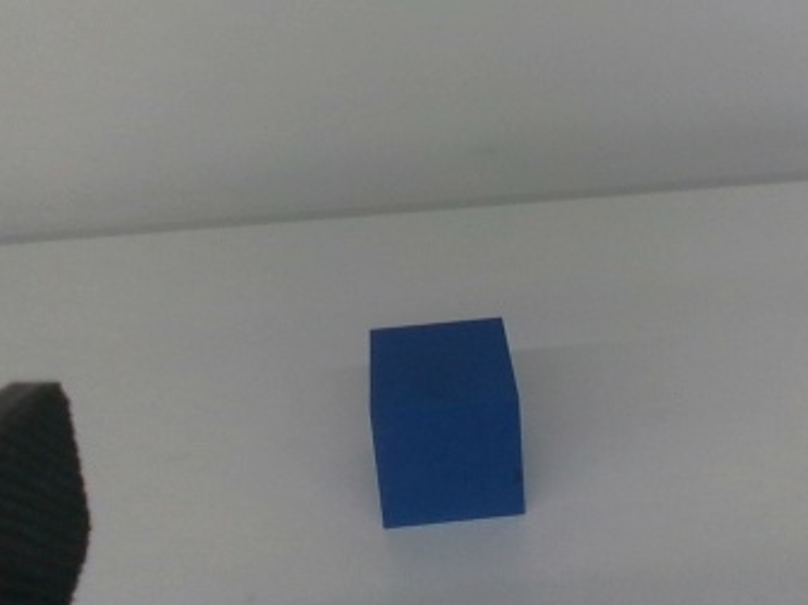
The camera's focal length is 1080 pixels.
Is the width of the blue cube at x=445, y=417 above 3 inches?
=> no
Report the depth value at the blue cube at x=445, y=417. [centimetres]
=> 35.3
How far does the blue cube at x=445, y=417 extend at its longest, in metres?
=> 0.068
